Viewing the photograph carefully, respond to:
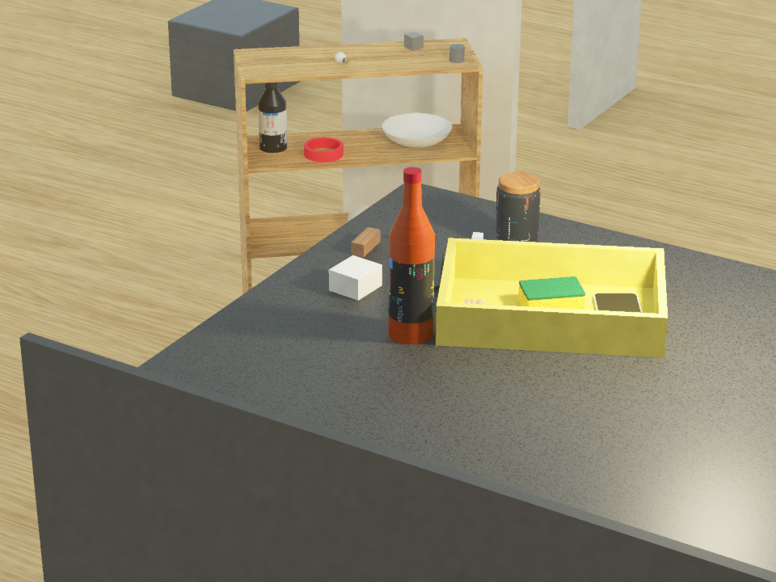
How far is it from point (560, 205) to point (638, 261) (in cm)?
238.6

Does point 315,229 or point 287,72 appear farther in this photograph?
point 315,229

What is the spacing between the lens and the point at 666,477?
2.754 m

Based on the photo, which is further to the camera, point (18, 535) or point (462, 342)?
point (18, 535)

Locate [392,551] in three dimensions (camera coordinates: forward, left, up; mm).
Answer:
(2547, -6, -358)

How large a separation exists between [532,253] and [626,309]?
20.1cm

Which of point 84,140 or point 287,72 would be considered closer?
point 287,72

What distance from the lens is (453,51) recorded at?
4.223 meters

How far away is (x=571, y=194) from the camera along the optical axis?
18.767ft

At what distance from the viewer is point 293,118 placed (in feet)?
20.549

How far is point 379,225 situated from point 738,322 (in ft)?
2.390

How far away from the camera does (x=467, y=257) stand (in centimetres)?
330.3

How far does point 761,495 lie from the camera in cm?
271.2

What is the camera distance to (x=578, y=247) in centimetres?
327.1

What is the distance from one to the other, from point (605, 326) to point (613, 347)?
4.3cm

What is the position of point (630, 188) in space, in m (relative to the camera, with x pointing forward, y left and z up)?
(5.760, -0.754, 0.317)

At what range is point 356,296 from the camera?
3.248 m
